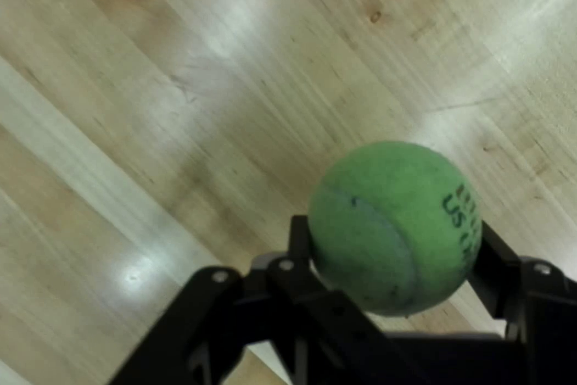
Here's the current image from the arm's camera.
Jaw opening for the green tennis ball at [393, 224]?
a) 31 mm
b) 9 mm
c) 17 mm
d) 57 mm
d)
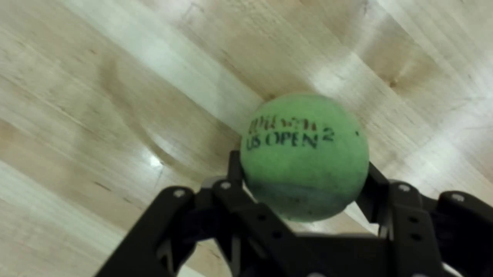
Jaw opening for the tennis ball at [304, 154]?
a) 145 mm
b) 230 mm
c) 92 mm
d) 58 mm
d)
